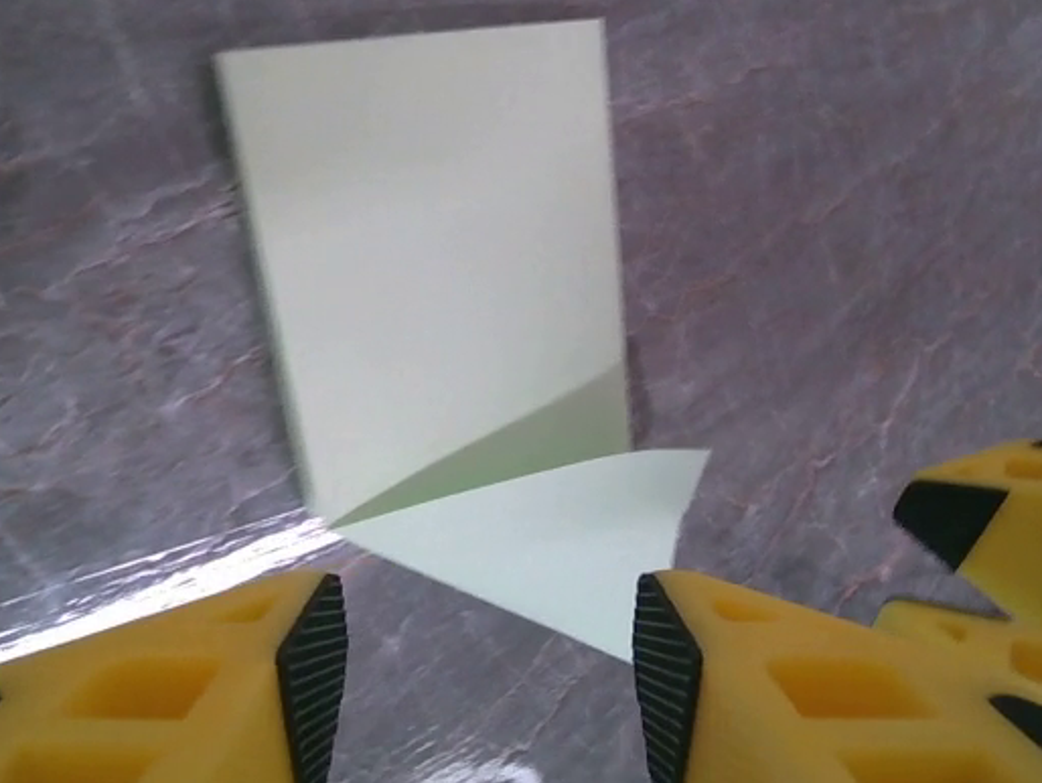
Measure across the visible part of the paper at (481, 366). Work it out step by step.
Physical span ≈ 15.2 cm
Opposite edges: (414, 37), (533, 617)
Span in pixels = √((533 - 414)² + (617 - 37)²) = 592 px
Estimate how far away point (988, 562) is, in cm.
20.0
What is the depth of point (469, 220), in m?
0.19
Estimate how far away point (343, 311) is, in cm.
17.2
